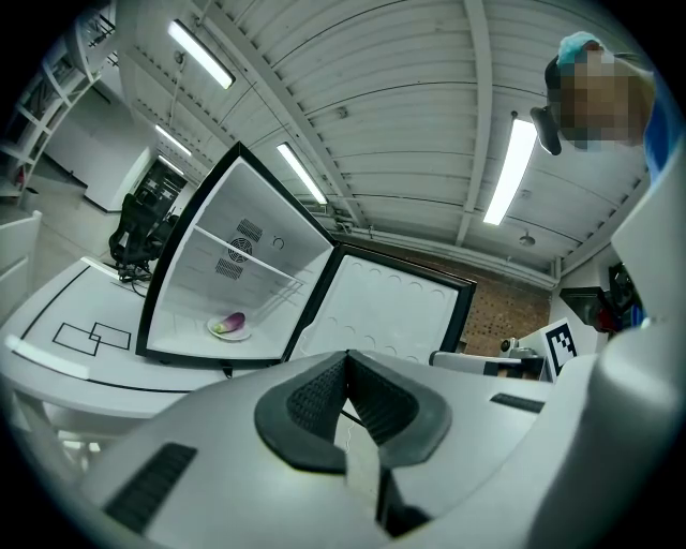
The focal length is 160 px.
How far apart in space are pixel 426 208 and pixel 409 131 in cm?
120.1

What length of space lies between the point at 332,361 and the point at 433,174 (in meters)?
2.309

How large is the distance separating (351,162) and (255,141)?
5.886 ft

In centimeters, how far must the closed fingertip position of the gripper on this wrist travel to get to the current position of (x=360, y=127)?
221.9

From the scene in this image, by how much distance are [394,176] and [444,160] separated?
2.343 feet

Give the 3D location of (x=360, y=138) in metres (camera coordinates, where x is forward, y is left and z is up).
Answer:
(1.631, -0.200, 1.653)

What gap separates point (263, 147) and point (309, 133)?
3.728 ft

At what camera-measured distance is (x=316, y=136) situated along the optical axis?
1803mm

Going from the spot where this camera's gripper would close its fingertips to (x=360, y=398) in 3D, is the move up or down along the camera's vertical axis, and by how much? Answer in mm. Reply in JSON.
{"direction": "down", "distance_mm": 24}

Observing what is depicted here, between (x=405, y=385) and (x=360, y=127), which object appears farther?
(x=360, y=127)

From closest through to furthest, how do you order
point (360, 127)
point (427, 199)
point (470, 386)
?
point (470, 386) → point (360, 127) → point (427, 199)

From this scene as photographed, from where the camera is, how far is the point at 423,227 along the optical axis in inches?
105.83

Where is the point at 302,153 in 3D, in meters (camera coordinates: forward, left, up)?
(2.163, 0.651, 1.896)

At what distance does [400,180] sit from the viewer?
2021mm

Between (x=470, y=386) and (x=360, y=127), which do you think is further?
(x=360, y=127)

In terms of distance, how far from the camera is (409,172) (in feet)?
5.932

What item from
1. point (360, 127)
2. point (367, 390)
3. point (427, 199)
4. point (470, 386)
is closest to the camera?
point (470, 386)

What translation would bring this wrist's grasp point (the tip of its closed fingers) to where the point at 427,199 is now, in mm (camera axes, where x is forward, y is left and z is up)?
(1993, -1207, 1145)

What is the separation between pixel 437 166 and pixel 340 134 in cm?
125.7

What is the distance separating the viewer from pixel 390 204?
2543mm

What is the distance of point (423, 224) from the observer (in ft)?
8.586

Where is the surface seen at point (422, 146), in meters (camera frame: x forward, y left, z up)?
(1.390, -0.855, 1.395)

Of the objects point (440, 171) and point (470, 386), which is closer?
point (470, 386)

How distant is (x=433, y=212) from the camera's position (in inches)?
87.94

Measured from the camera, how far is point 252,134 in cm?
200.3

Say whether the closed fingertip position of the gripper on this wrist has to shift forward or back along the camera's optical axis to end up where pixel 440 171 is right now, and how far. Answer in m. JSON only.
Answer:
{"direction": "forward", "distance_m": 1.456}

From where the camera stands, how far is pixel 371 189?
2456mm
